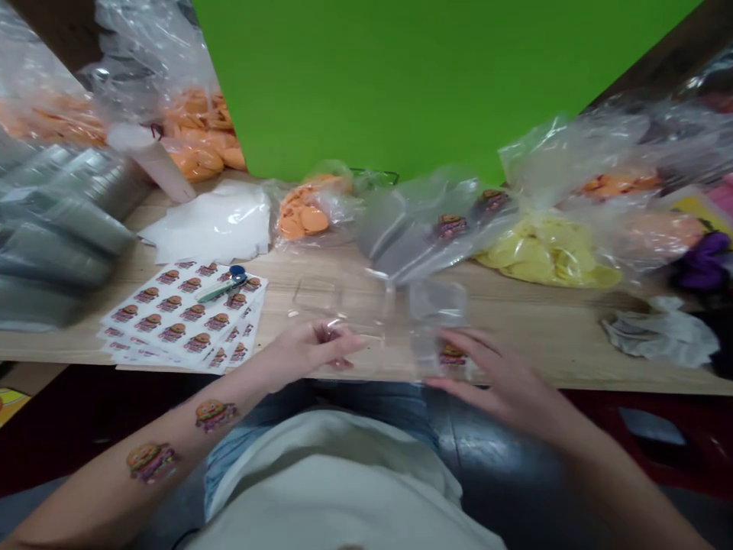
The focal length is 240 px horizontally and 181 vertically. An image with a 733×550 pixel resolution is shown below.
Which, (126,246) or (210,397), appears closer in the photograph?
(210,397)

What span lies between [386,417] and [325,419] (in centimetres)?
14.0

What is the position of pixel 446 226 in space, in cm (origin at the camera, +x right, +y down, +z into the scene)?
(9.8, -8.1, 32.1)

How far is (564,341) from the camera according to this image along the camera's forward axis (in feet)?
1.575

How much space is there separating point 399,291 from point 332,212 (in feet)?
0.735

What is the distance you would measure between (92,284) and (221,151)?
1.471ft

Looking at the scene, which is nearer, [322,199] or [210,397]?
[210,397]

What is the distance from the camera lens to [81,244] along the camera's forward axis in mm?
316

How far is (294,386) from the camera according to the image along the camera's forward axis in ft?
1.719

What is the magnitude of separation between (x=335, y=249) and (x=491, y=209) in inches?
10.39

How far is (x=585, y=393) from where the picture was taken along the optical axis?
3.075 ft

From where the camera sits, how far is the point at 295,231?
0.460 m

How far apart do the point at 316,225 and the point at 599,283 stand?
1.902 ft

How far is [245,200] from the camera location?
19.50 inches

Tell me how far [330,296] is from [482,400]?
0.275 meters

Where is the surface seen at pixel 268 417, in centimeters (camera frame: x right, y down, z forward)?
(-17.2, 32.9, 39.9)

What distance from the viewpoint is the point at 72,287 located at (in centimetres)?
31.3

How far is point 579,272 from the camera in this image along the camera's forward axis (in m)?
0.519

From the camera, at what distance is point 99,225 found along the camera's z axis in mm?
336

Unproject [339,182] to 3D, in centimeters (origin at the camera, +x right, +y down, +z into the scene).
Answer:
(-5.1, -22.0, 42.6)
